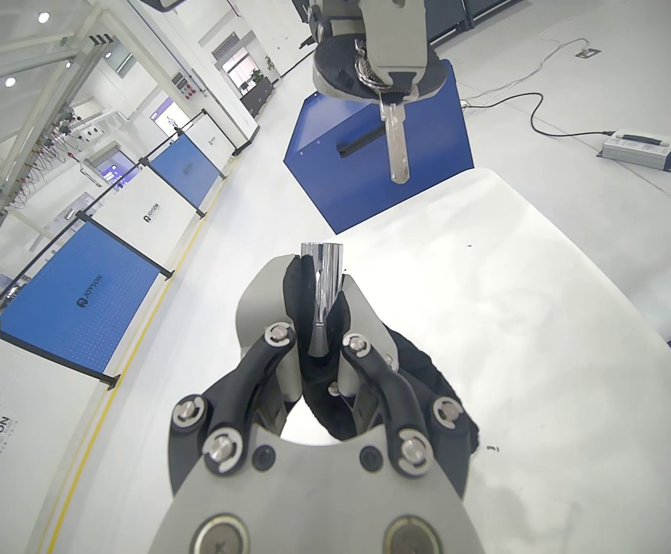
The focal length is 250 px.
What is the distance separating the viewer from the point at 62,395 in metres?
2.015

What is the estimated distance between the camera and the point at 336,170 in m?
0.632

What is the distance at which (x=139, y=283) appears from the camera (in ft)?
9.694

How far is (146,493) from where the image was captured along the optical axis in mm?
1286

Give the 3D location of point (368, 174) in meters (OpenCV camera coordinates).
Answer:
(0.120, -0.271, 0.634)

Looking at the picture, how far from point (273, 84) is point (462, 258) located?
27.327 ft

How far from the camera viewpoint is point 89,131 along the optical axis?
4.462 meters

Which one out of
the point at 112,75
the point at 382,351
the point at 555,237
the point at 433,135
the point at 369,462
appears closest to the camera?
the point at 369,462

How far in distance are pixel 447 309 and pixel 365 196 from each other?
405mm

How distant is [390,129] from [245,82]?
781.7cm

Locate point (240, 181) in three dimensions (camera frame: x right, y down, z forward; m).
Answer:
(-1.409, -1.743, 4.323)

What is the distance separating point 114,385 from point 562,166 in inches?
145.54

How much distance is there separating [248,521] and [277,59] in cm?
767.9

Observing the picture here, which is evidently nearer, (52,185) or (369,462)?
(369,462)

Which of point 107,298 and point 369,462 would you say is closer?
point 369,462

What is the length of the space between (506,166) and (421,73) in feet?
5.410

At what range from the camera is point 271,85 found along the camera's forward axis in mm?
6361

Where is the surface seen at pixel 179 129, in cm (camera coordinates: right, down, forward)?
(-266.4, -284.8, 455.3)

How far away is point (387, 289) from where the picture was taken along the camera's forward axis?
482 millimetres

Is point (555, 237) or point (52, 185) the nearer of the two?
point (555, 237)

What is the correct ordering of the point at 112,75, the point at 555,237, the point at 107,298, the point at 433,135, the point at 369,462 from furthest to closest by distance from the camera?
the point at 112,75
the point at 107,298
the point at 433,135
the point at 555,237
the point at 369,462

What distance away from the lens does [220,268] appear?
100.72 inches

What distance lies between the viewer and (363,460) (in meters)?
0.059
